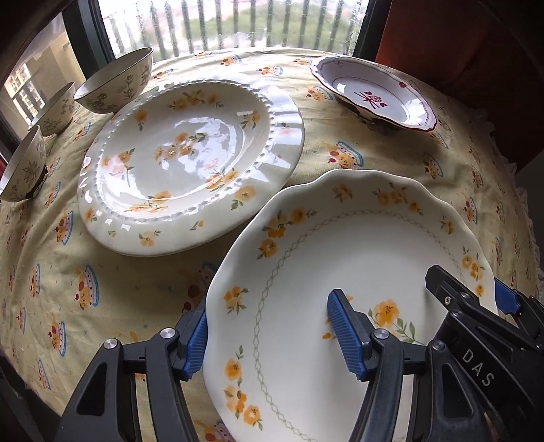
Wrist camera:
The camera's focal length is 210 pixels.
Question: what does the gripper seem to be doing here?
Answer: handling a large plate

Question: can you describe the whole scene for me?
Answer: a black gripper is reaching over a table covered with a patterned yellowish cloth. there are white floral dishes on it, including a big plate up close, another behind it and a smaller dish near the back. a few cups or bowls sit along the left side, and light comes in from behind the table.

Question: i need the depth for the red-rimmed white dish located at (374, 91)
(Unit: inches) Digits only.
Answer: 9

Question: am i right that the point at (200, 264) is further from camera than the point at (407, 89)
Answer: No

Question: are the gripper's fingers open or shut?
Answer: the gripper's fingers are spread open.

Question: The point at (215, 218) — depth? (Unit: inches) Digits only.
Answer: 5

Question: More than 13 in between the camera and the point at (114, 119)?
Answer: No

